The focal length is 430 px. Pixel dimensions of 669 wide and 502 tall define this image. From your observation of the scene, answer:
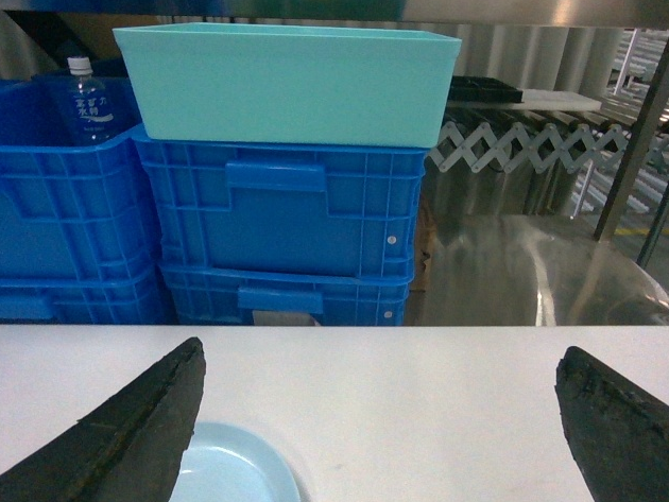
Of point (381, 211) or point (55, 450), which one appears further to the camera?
point (381, 211)

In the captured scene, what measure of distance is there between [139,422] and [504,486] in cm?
35.7

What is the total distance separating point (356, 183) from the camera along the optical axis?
45.5 centimetres

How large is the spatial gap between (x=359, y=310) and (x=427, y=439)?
0.189 m

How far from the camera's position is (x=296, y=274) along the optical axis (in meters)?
0.520

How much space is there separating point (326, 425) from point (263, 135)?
0.938 feet

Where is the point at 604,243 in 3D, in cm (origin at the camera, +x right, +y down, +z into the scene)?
(79.8, -2.2, 123.8)

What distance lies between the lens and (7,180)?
0.429 meters

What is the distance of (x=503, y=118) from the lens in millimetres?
1258

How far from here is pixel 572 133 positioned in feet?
4.154

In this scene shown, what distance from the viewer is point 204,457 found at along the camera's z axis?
1.151 ft

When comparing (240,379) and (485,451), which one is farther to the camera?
(240,379)

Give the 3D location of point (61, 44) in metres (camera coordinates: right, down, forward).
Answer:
(-0.729, -0.554, 1.160)

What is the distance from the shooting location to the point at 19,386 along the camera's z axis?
42.1 cm

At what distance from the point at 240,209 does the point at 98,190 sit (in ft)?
0.468

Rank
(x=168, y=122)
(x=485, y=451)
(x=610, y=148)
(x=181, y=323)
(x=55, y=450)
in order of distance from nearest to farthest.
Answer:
(x=55, y=450), (x=485, y=451), (x=168, y=122), (x=181, y=323), (x=610, y=148)

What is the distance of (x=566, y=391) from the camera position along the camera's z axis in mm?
95

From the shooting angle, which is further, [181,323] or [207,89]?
[181,323]

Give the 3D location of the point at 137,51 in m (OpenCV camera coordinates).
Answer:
(-0.180, -0.183, 0.395)

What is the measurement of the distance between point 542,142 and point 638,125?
251 millimetres

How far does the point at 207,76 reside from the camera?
40.2 centimetres

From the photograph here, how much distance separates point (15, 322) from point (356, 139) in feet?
1.503

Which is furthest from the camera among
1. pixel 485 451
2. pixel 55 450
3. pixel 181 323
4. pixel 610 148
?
pixel 610 148
